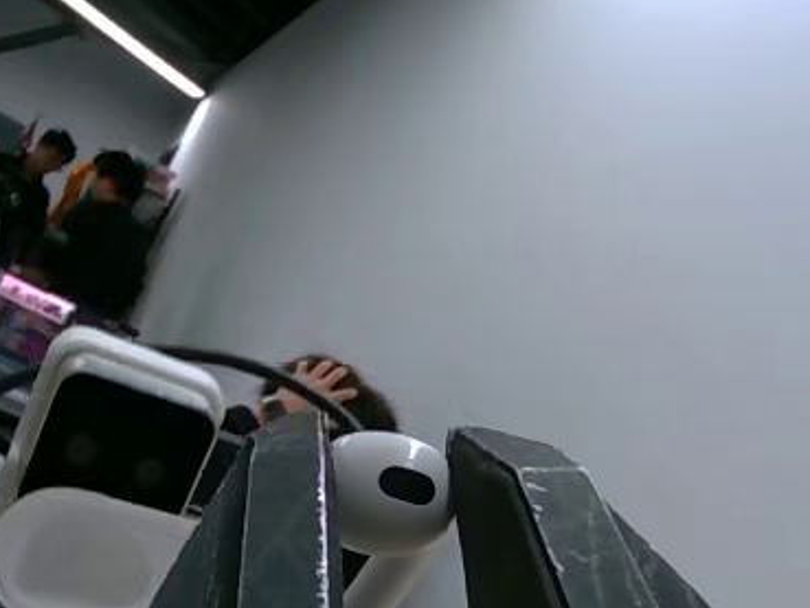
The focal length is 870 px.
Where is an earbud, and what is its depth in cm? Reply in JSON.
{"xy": [394, 477], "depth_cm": 10.0}
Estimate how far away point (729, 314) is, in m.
1.032
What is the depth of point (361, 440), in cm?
10.4
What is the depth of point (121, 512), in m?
0.186
